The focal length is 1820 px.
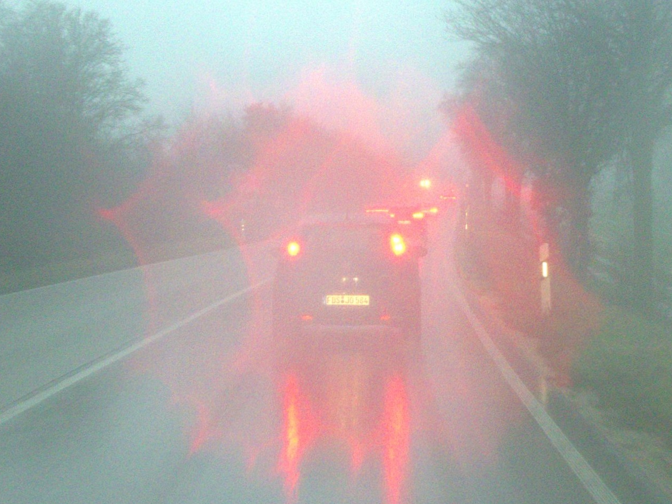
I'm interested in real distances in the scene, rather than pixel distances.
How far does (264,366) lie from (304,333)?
1.79ft

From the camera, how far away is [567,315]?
23811mm

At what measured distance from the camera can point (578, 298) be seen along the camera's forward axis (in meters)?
23.8

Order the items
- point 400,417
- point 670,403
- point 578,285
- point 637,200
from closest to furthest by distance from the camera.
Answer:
point 670,403, point 400,417, point 578,285, point 637,200

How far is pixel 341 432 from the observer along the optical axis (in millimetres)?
19046

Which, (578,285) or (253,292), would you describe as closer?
(253,292)

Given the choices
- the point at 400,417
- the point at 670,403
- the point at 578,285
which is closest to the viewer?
the point at 670,403

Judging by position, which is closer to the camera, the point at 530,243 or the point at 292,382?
the point at 292,382

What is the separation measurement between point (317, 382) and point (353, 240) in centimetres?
153

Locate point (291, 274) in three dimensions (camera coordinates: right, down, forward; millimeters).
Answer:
(-465, 240, 19190)

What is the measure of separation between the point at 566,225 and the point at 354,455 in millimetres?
6101

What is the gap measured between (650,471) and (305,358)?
826 centimetres

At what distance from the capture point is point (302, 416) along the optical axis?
62.4 ft

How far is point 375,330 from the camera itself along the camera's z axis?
62.5ft

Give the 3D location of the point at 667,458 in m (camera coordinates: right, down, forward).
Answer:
(2.09, 1.29, 11.50)

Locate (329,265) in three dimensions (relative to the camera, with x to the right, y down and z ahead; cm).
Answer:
(-7, 14, 1911)

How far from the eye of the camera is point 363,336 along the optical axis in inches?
751

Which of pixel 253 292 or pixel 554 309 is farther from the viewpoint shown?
pixel 554 309

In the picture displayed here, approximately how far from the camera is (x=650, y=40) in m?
41.4

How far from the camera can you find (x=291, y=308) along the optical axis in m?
19.1

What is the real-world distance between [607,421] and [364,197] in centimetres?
639

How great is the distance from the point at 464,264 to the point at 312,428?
2346mm

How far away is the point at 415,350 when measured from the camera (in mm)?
19058
